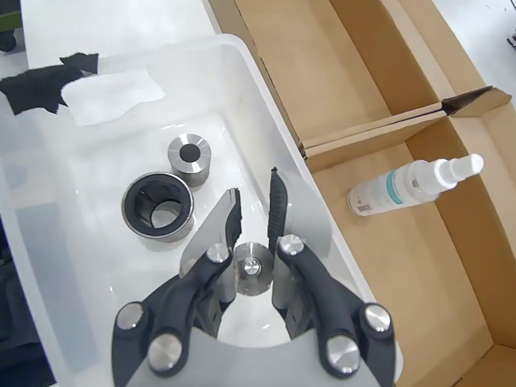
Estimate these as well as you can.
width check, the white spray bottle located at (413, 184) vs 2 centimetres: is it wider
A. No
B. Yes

B.

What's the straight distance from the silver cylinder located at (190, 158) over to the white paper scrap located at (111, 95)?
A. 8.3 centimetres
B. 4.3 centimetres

A.

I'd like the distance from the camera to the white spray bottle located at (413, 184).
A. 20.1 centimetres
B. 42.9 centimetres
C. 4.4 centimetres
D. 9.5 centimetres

A.

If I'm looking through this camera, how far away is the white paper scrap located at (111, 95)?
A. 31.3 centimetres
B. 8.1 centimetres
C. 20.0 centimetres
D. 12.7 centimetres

C.

